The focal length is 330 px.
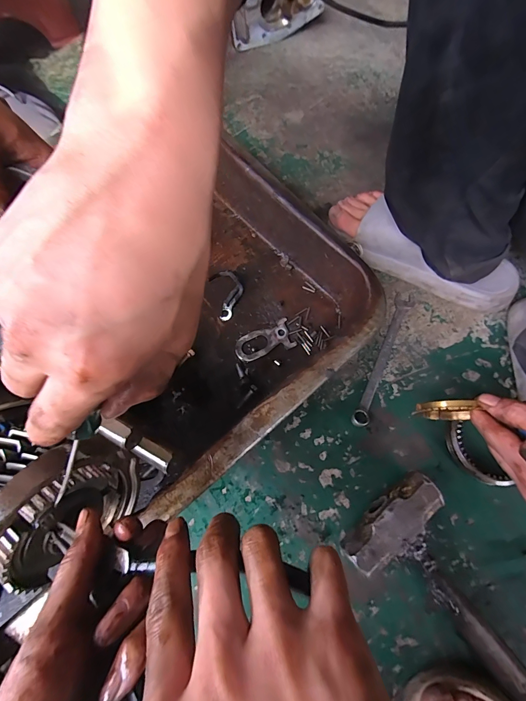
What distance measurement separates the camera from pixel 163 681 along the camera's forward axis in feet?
0.399

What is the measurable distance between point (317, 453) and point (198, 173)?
0.337 m

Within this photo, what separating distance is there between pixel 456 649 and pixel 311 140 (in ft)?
2.323

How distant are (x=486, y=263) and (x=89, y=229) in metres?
0.462

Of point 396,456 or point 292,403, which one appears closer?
point 292,403

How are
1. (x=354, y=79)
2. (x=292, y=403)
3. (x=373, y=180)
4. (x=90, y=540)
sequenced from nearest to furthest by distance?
(x=90, y=540)
(x=292, y=403)
(x=373, y=180)
(x=354, y=79)

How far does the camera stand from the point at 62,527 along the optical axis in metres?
0.218

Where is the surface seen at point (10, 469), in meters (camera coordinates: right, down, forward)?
(-0.168, 0.079, 0.226)

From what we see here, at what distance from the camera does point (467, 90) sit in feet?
0.702

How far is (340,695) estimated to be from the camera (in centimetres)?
10.4

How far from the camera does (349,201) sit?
1.559ft

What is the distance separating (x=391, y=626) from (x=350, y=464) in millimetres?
152

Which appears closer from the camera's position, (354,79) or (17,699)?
(17,699)

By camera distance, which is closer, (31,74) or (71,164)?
(71,164)

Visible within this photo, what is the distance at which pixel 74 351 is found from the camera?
0.106 m

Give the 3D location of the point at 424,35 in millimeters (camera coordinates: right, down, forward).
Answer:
(100, -196, 196)

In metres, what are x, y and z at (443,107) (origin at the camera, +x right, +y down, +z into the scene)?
(0.137, -0.186, 0.242)

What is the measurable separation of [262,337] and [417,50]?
295 millimetres

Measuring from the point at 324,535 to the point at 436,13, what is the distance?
43.4 centimetres

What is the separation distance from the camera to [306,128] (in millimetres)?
579

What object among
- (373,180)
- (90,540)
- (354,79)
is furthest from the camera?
(354,79)

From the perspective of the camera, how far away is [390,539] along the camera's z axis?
1.044ft

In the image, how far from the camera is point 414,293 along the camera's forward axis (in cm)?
46.2
